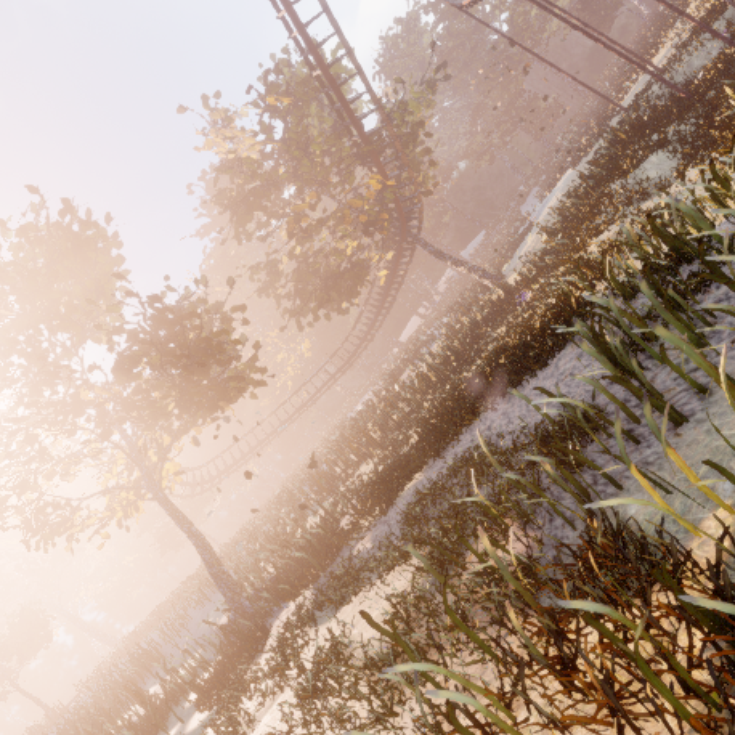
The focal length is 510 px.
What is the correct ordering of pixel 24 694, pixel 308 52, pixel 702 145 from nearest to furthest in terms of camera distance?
pixel 702 145 → pixel 308 52 → pixel 24 694

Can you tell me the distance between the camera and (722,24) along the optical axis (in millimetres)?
24158

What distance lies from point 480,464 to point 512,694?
562 cm

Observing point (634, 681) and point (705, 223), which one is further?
point (705, 223)

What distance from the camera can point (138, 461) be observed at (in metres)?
17.6

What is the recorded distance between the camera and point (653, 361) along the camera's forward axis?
6.52 m

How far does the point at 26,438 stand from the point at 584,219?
1994 centimetres

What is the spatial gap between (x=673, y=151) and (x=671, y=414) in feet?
56.8

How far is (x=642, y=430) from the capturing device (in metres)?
5.49

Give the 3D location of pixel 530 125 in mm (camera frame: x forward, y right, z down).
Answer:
(82876, 25084, -36941)

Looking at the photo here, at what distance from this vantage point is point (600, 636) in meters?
3.42

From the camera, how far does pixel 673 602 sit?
3433 mm

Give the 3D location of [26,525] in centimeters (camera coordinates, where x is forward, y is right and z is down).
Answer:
(1675, -1153, 539)

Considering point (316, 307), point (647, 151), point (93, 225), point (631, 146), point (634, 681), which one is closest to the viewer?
point (634, 681)

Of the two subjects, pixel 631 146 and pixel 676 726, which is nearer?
pixel 676 726

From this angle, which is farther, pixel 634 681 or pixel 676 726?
pixel 634 681

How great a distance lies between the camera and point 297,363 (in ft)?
232

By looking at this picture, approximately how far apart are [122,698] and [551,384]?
22977 mm

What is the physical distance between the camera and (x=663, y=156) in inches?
733

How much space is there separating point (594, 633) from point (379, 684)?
9.60 ft

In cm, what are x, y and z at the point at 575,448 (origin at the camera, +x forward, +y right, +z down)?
(611, 247, 99)

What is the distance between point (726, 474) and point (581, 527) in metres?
1.92

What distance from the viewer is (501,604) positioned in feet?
15.8
